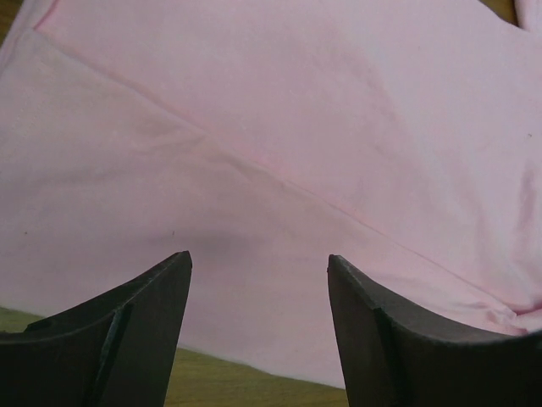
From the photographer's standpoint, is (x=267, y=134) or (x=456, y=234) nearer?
(x=267, y=134)

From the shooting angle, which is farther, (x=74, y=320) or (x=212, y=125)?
(x=212, y=125)

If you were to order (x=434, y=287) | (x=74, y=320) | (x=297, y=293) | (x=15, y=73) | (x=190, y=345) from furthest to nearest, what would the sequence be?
1. (x=434, y=287)
2. (x=297, y=293)
3. (x=190, y=345)
4. (x=15, y=73)
5. (x=74, y=320)

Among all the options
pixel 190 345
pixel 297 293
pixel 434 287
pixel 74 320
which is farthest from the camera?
pixel 434 287

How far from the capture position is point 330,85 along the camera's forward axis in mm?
235

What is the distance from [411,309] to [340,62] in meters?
0.200

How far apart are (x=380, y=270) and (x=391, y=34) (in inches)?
7.17

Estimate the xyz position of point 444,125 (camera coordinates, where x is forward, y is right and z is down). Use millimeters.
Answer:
(271, 139, -66)

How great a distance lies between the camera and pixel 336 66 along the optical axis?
0.236 metres

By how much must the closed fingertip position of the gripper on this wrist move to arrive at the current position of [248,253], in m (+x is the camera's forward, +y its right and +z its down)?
(0.074, -0.011, 0.007)

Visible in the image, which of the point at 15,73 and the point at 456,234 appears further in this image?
the point at 456,234

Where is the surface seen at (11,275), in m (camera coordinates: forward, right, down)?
(0.179, -0.146, 0.038)

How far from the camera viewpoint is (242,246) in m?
0.221

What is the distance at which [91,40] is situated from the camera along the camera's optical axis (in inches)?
7.26

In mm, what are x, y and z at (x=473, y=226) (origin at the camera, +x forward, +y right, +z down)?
(288, 174, 18)

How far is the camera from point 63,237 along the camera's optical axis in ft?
0.610

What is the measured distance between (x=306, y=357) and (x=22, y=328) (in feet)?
0.590

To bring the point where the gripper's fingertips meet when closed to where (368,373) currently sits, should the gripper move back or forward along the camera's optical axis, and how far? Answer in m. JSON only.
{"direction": "back", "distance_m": 0.063}

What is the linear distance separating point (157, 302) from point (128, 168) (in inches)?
4.54

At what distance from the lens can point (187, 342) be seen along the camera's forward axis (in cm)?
21.3

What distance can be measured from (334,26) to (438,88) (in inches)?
4.01

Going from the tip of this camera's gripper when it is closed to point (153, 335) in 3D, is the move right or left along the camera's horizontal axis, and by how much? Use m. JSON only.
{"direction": "left", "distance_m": 0.030}

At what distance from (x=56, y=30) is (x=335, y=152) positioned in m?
0.183

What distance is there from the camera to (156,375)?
105 mm

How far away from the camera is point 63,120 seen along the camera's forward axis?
0.182m

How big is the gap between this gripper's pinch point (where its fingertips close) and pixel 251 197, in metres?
0.079

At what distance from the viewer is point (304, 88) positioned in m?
0.229
